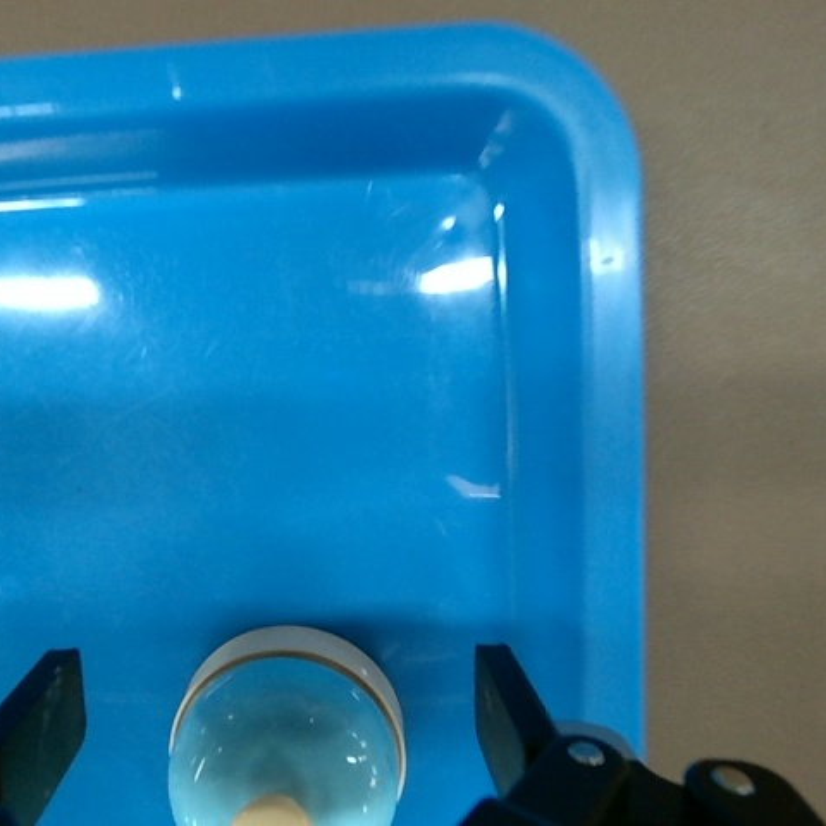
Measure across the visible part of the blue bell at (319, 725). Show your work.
Real size ~ 5.8 cm
Edges: (172, 725), (403, 725)
Apparent size = 403 - 172 = 231 px
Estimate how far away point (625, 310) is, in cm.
14.3
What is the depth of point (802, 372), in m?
0.172
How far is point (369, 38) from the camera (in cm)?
14.0
